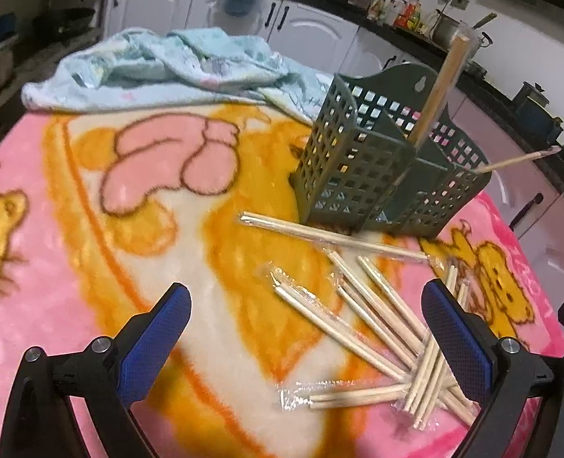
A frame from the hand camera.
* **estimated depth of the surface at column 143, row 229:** 20 cm
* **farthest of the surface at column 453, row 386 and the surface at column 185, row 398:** the surface at column 453, row 386
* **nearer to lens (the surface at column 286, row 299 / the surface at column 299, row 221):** the surface at column 286, row 299
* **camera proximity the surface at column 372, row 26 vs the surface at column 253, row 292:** the surface at column 253, row 292
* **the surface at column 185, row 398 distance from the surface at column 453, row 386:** 21 cm
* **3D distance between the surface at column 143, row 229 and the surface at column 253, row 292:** 10 cm
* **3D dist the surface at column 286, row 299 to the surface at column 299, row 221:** 8 cm
